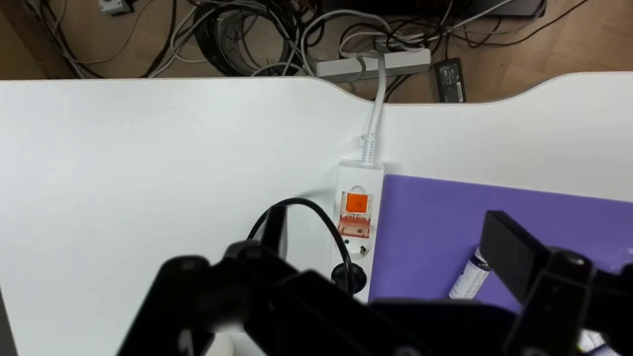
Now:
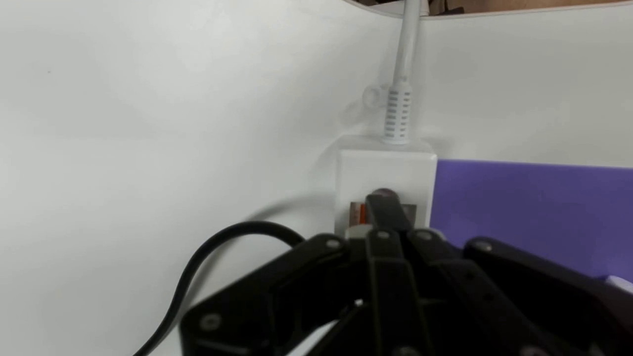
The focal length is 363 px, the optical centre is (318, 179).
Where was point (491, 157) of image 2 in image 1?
[418, 175]
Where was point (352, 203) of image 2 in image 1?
[343, 192]
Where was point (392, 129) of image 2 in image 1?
[365, 158]
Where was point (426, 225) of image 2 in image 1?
[378, 205]
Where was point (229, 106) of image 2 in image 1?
[285, 140]
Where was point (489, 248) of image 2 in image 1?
on the gripper
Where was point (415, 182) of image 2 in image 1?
[373, 184]
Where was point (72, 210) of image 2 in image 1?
[196, 189]
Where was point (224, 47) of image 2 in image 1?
[285, 112]
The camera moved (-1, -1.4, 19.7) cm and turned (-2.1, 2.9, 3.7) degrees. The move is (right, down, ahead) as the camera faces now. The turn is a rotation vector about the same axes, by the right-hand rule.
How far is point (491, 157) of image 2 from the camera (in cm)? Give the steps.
Same point in image 1: (418, 175)
Lens distortion: small
With the camera's turn undone = (418, 175) rotated by (2.1, -2.9, -3.7) degrees = (398, 156)
Shift in x = 398 - 491 = -93 px
Pixels from centre = 398 - 318 = 80 px
Depth = (focal length · move right - pixels from centre · move ahead) / shift = (363 · (-1) - 80 · 19.7) / (-93) = (-363 - 1576) / (-93) = -1939 / (-93) = 20.8 cm
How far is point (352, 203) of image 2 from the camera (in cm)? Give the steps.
Same point in image 1: (343, 192)
Lens distortion: small
With the camera's turn undone = (343, 192) rotated by (2.1, -2.9, -3.7) degrees = (325, 178)
Shift in x = 325 - 352 = -27 px
Pixels from centre = 325 - 318 = 7 px
Depth = (focal length · move right - pixels from centre · move ahead) / shift = (363 · (-1) - 7 · 19.7) / (-27) = (-363 - 137.9) / (-27) = -500.9 / (-27) = 18.6 cm
